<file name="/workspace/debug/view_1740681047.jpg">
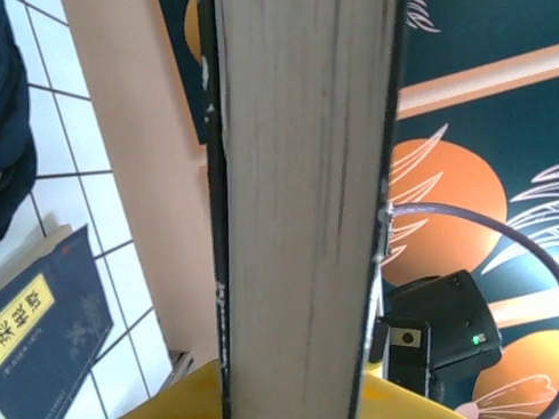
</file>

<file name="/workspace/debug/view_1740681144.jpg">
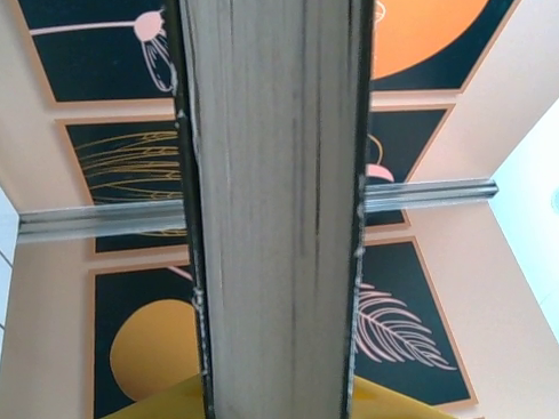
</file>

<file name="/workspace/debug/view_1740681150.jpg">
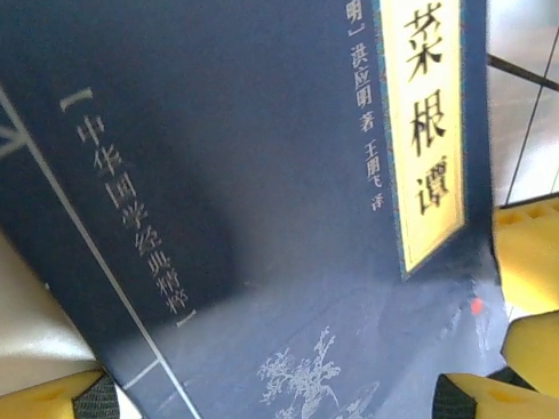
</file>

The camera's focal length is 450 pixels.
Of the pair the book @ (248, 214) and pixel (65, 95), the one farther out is the book @ (248, 214).
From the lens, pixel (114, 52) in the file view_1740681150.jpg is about 7 centimetres away.
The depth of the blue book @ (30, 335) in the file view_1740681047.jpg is 36 centimetres.
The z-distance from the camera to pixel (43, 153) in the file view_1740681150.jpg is 7 centimetres.
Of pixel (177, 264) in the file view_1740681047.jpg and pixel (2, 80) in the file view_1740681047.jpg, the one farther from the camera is pixel (177, 264) in the file view_1740681047.jpg.
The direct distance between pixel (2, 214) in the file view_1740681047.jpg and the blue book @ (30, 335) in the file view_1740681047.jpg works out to 12 centimetres.
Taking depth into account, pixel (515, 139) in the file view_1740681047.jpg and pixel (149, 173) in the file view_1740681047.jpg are 54 centimetres apart.
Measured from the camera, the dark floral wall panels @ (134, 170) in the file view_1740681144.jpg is 76 centimetres away.
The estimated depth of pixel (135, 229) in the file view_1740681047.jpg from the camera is 70 centimetres.
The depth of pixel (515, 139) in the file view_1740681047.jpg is 67 centimetres.
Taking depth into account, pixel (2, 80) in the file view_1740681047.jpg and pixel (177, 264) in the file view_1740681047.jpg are 42 centimetres apart.
